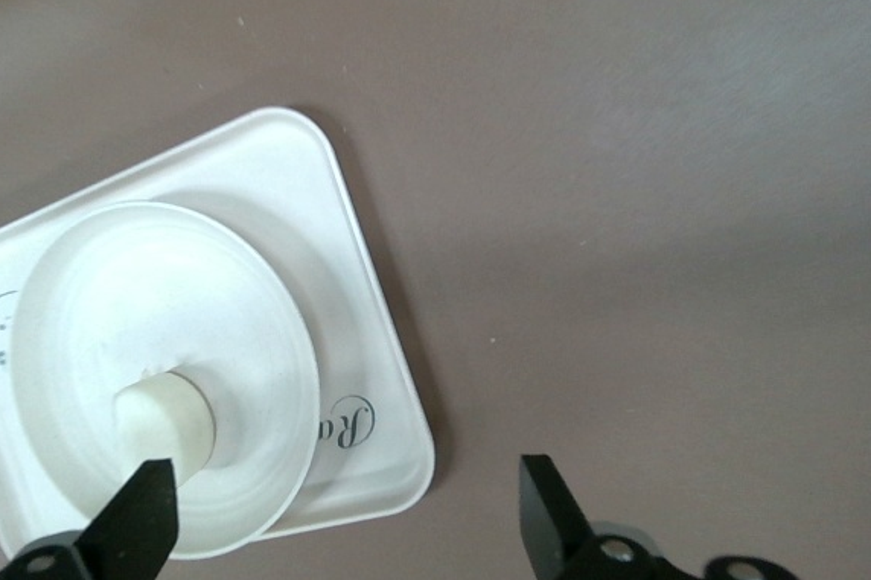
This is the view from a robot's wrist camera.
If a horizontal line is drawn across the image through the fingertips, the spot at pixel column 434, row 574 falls below it.
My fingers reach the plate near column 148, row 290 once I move 5 in to the left, 1 in up and 7 in forward.
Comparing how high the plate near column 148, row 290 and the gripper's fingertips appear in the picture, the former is higher.
